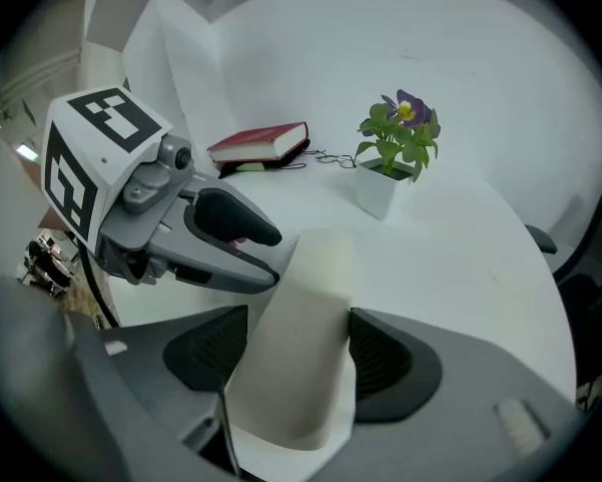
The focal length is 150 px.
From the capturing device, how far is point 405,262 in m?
0.145

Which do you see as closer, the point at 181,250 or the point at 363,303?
the point at 181,250

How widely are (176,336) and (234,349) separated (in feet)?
0.119

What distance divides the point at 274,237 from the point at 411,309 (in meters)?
0.149

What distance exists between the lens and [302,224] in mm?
209

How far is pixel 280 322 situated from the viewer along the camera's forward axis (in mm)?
88

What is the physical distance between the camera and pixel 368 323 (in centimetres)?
6.6

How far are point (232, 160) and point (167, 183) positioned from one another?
358 millimetres

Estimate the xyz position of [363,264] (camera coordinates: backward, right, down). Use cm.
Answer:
(-15.4, 6.6, 2.5)

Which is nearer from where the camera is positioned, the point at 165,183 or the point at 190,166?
the point at 165,183

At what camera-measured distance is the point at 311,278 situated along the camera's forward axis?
0.345 ft

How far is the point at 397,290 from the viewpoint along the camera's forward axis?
0.127 meters

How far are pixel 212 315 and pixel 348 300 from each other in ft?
0.272

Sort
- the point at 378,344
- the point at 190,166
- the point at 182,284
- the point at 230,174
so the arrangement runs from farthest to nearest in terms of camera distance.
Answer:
1. the point at 230,174
2. the point at 182,284
3. the point at 190,166
4. the point at 378,344

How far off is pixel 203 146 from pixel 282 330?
1.726ft

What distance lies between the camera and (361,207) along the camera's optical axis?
0.219m

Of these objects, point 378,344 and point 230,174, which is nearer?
point 378,344

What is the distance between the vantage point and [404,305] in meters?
0.116

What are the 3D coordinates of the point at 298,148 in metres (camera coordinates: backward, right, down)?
(-0.402, -0.005, -0.271)

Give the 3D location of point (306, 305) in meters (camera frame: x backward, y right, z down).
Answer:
(-0.094, 0.003, 0.042)

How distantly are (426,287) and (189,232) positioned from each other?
20.4cm

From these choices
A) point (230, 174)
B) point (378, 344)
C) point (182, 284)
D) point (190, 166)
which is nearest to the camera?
point (378, 344)

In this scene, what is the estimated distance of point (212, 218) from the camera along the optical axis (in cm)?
13.6
